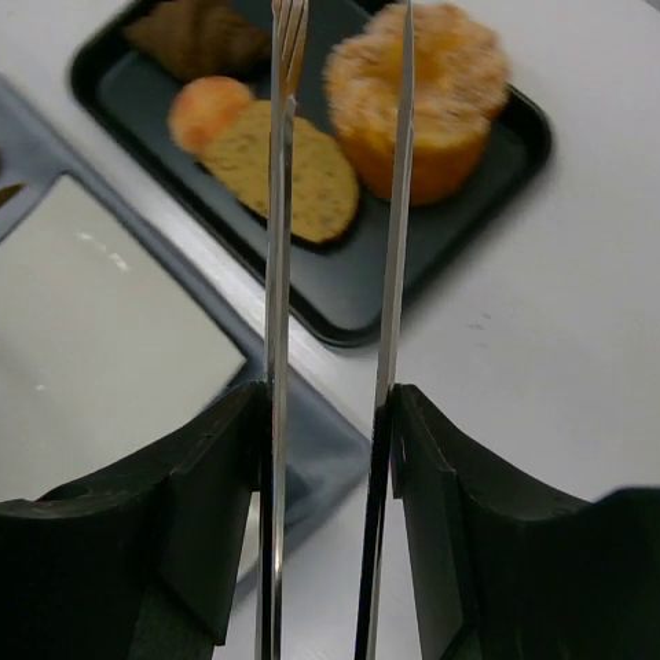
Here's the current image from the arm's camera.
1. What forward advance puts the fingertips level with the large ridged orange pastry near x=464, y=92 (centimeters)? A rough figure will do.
about 25 centimeters
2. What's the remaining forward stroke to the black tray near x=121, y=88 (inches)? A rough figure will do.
about 14 inches
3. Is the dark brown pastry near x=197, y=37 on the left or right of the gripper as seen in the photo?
left
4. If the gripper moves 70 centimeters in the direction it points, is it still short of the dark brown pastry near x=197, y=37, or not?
no
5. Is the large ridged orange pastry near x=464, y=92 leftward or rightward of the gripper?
right
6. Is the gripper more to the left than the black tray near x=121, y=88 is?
no
